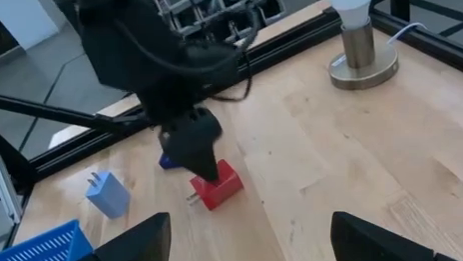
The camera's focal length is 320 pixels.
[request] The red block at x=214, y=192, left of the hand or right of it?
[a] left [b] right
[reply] a
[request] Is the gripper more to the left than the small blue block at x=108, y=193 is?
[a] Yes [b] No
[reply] b
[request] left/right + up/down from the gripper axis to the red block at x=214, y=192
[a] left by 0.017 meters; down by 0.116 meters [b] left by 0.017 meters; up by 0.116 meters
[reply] a
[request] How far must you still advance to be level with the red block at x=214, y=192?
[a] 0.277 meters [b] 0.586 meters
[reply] a
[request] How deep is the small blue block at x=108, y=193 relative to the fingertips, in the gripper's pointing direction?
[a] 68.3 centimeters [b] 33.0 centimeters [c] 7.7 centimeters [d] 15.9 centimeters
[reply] b
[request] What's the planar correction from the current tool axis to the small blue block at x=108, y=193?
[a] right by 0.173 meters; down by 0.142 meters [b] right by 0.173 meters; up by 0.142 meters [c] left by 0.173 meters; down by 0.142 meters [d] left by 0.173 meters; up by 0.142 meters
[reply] c
